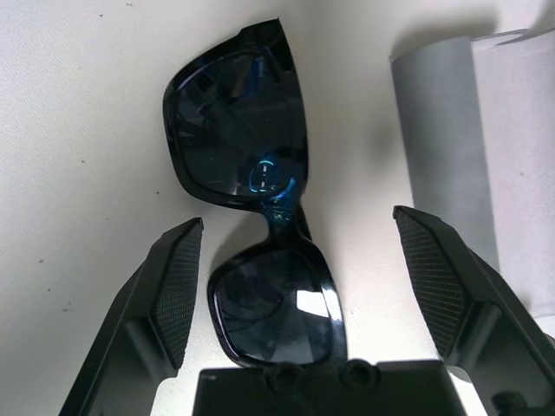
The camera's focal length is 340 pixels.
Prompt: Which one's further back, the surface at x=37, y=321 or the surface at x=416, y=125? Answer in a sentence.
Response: The surface at x=416, y=125 is the more distant one.

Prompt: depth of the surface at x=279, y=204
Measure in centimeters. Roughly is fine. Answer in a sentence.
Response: I'd say 14cm.

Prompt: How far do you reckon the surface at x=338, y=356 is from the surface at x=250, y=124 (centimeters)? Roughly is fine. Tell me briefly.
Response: Around 11cm, point to point.

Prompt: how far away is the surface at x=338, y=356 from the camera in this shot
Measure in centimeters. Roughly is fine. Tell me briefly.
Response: Depth: 15cm.

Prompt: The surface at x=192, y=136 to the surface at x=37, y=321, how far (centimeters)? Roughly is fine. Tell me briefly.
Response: Roughly 10cm.

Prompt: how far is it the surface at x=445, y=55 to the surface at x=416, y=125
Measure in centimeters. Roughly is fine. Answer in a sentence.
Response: That's roughly 3cm.

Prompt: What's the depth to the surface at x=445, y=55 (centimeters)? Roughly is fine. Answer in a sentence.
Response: I'd estimate 14cm.

